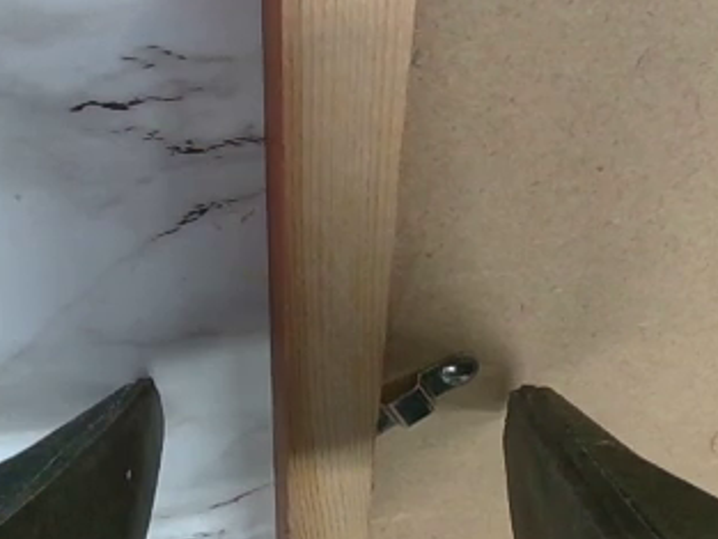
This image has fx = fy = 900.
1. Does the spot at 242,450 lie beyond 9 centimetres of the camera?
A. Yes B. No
A
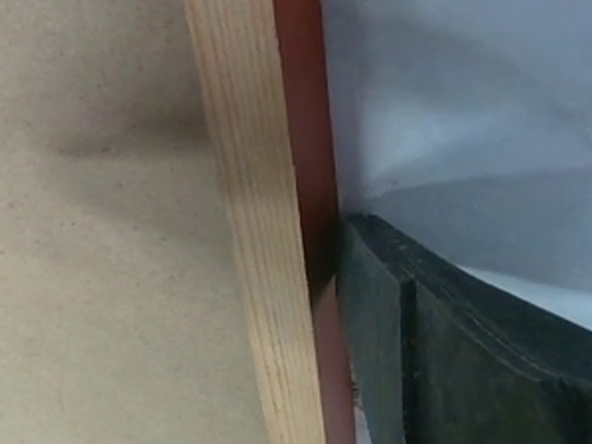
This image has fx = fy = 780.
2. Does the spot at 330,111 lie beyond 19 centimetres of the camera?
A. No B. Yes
A
